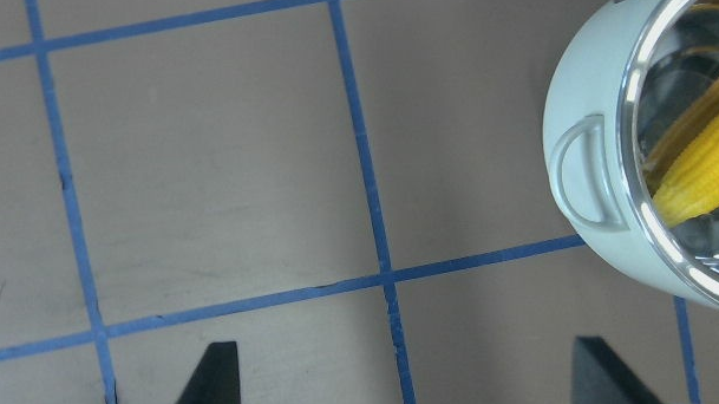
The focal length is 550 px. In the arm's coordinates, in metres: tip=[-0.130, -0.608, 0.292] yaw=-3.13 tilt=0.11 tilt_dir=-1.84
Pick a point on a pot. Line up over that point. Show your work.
Pot: at (592, 167)
Where the gripper would land: (363, 224)
Error right in the image ≈ 0.140 m
Error up in the image ≈ 0.048 m
Image right, in the arm's axes = (cos(yaw), sin(yaw)) = (cos(-3.13), sin(-3.13)) = (-1.000, -0.012)
Image up, in the arm's axes = (-sin(yaw), cos(yaw)) = (0.012, -1.000)
Move = error right * image right + error up * image up = 0.140 * (-1.000, -0.012) + 0.048 * (0.012, -1.000) = (-0.139, -0.050) m
New position = tip + move = (-0.130, -0.608) + (-0.139, -0.050) = (-0.269, -0.658) m
Length of the move = sqrt((-0.139)^2 + (-0.050)^2) = 0.148 m
Lined up before the move (within 0.02 m)? 0.148 >= 0.02, so no
